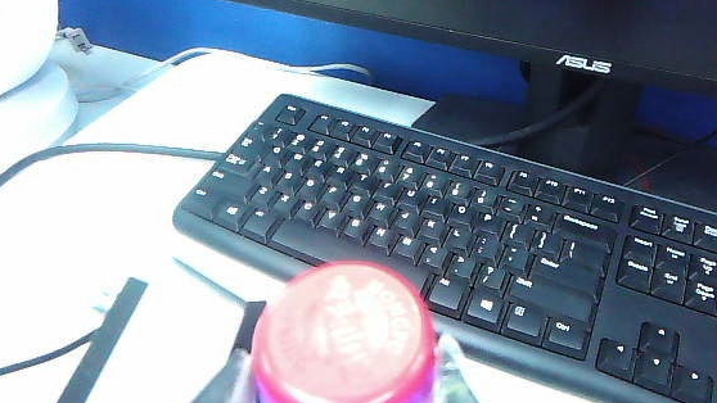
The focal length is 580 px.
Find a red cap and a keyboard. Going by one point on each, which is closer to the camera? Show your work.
Red cap: at (343, 347), depth ≈ 9.1 cm
Keyboard: at (646, 304), depth ≈ 34.5 cm
Depths: 9.1 < 34.5
Answer: red cap
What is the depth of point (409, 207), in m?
0.41
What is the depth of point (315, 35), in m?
0.61
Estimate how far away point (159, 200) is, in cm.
45.1
